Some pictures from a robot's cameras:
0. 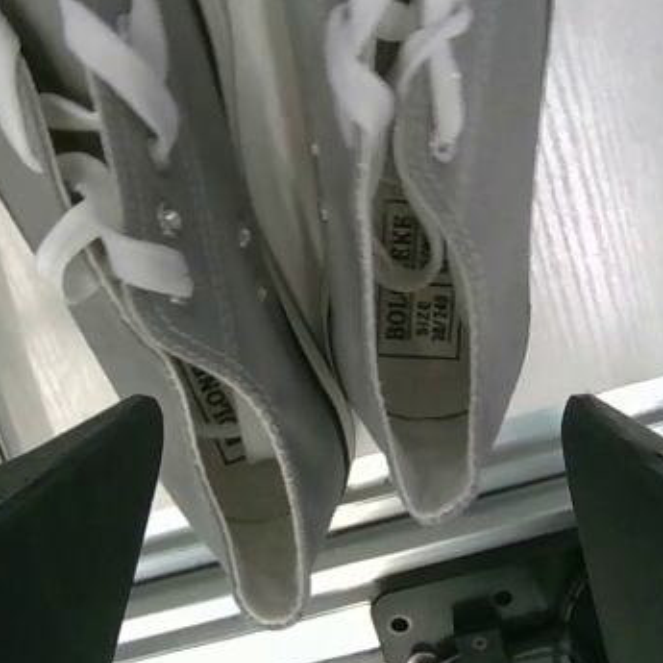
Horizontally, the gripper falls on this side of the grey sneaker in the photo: right
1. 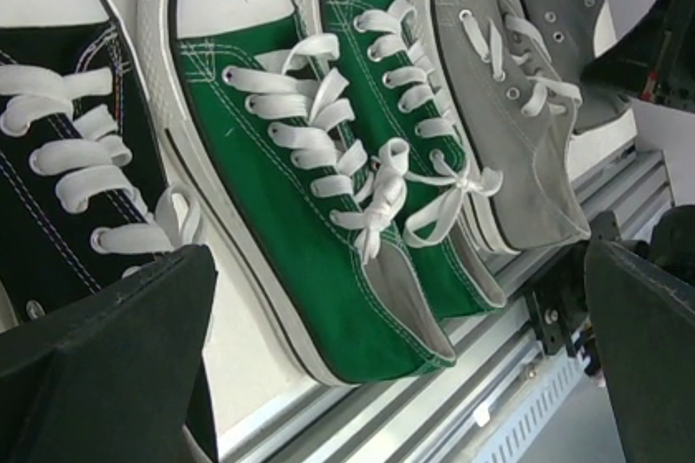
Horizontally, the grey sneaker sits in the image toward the right.
